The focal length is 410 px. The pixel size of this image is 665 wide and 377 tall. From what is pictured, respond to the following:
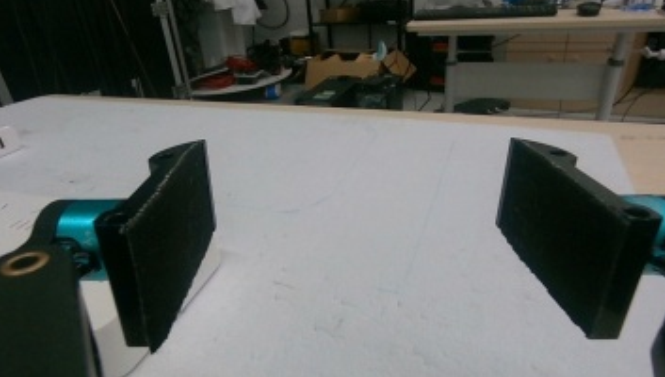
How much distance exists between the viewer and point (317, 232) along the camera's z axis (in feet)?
0.842

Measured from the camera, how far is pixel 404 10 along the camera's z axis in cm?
297.5

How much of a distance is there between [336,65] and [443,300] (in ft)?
8.306

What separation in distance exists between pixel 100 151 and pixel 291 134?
197 millimetres

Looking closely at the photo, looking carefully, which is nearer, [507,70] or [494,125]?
[494,125]

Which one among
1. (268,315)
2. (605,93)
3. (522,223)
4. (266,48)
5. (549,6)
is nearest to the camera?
(522,223)

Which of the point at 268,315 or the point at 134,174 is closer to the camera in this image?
the point at 268,315

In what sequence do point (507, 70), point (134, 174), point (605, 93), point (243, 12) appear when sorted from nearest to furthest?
point (134, 174), point (605, 93), point (507, 70), point (243, 12)

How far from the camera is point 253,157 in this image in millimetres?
370

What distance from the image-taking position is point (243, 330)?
190 millimetres

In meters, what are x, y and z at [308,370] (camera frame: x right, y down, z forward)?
(-0.010, 0.076, 0.169)

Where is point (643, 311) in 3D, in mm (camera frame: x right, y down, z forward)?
(139, 55, 185)

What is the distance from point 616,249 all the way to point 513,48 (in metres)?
2.512

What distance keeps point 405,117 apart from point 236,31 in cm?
288.8

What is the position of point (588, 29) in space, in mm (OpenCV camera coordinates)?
(702, -437, 1130)

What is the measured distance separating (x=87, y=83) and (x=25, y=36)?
0.880 ft

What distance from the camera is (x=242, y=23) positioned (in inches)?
112.28

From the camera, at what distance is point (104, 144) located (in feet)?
1.411

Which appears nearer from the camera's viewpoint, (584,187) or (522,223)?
(584,187)

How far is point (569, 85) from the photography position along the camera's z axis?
1.629 m

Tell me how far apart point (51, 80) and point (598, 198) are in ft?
6.319

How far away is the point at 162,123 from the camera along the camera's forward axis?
47.6 cm

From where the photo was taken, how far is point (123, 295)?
7.6cm
